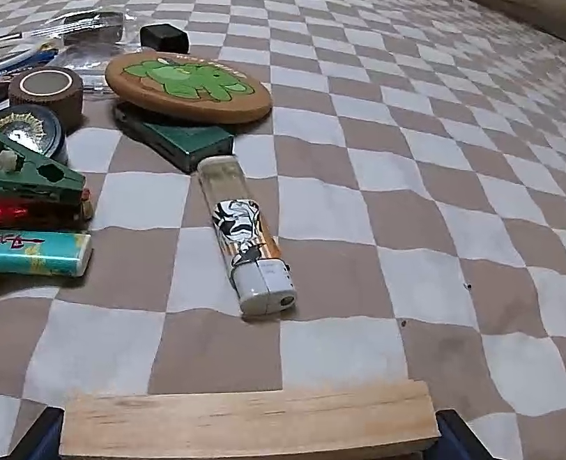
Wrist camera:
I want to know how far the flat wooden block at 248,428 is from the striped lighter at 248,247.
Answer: 6.7 centimeters
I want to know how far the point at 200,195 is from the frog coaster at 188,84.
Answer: 8.1 centimeters
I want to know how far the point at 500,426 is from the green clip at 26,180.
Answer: 18.5 centimeters
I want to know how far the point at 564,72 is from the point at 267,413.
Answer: 72.3 centimeters
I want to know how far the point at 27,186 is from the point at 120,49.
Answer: 19.2 centimeters
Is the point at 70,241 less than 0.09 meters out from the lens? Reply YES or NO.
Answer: NO
